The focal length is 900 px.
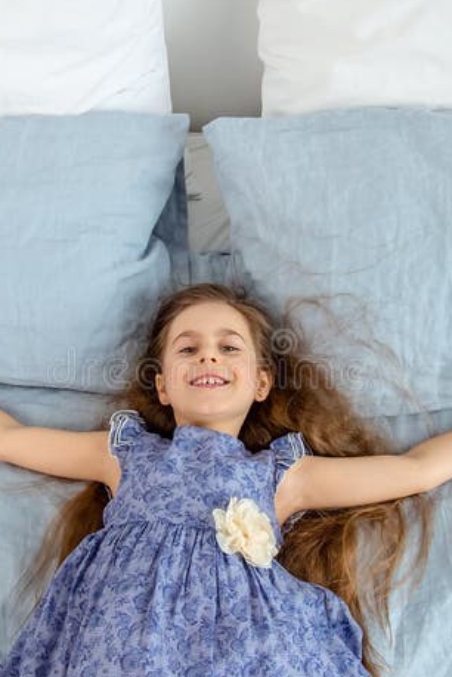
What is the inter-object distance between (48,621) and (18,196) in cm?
59

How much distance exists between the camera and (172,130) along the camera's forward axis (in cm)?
138

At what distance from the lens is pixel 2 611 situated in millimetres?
1112

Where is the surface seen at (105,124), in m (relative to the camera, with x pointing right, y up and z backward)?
(-0.18, 0.32, -1.36)

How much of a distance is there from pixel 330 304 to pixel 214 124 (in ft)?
1.07

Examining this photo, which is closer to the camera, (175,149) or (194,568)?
(194,568)

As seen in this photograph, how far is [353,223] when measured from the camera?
1.25 meters

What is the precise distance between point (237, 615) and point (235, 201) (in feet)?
1.98

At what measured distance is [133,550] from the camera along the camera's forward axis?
3.65 ft

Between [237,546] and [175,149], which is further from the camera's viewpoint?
[175,149]

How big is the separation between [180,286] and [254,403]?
221 mm

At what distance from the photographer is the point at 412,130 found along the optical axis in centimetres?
129

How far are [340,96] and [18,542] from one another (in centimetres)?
80

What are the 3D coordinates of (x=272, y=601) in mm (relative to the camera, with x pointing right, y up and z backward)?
(56, -314, -1068)

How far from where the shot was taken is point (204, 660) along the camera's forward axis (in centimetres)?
100

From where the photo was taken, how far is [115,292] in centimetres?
131

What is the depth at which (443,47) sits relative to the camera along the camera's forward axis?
1.35 metres

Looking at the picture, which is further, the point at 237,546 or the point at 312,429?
the point at 312,429

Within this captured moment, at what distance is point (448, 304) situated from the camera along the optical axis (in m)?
1.23

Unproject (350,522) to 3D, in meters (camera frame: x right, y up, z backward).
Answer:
(0.17, -0.25, -1.21)

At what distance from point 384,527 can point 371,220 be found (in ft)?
1.37
